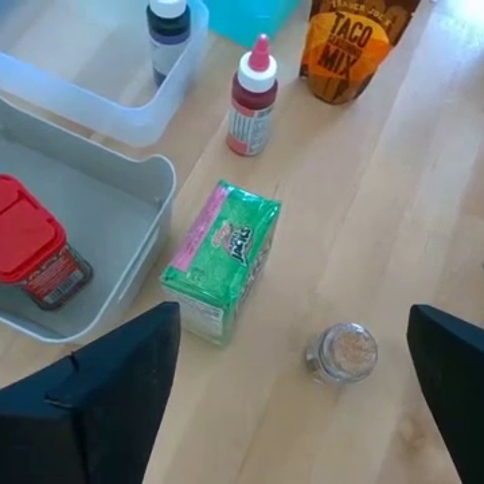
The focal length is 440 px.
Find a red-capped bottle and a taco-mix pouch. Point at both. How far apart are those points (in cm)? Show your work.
Red-capped bottle: pixel (256, 85), depth ≈ 31.2 cm
Taco-mix pouch: pixel (358, 27), depth ≈ 35.2 cm
Difference across the image ≈ 10.4 cm
Depth difference = 35.2 - 31.2 = 4.0 cm
Distance = sqrt(difference across the image^2 + depth difference^2) = sqrt(10.4^2 + 4.0^2) = 11.1 cm
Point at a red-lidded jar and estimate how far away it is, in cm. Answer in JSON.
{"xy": [2, 223], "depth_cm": 25.9}
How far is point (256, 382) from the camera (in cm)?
32.8
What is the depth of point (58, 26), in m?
0.418
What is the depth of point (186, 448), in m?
0.307
